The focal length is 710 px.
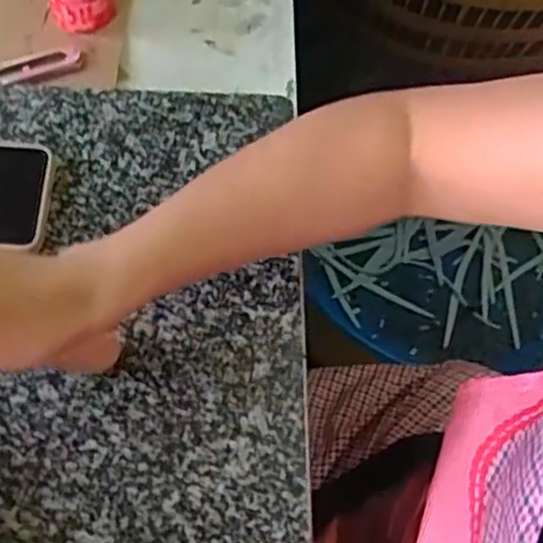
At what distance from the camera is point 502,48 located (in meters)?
0.825

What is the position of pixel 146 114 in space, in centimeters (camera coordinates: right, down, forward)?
(-8.7, -10.9, 49.0)

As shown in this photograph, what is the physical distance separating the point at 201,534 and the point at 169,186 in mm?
219

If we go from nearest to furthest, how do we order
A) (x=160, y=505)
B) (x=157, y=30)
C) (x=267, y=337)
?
1. (x=160, y=505)
2. (x=267, y=337)
3. (x=157, y=30)

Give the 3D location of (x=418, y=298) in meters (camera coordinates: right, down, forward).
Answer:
(0.224, 0.042, 1.112)

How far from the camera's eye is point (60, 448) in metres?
0.393

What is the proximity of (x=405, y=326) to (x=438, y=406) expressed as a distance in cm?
54.2

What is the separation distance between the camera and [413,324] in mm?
1108

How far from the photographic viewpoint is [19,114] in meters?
0.481

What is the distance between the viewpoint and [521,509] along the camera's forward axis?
0.303m

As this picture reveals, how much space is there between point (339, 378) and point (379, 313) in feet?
1.567

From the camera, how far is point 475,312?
1.113 metres

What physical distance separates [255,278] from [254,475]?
12.1 centimetres

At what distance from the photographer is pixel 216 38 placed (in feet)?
1.797

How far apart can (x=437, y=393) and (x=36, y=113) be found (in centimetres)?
36.9

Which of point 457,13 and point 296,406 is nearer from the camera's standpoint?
point 296,406

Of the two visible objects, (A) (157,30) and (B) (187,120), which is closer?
(B) (187,120)

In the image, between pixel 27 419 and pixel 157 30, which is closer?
pixel 27 419

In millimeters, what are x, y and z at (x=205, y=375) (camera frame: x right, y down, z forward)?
(-40, 62, 420)

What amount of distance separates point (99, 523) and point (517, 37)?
67.4 cm

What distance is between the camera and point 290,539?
388 millimetres

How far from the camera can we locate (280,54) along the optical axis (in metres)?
0.545

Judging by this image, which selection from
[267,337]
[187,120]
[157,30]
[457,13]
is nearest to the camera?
[267,337]
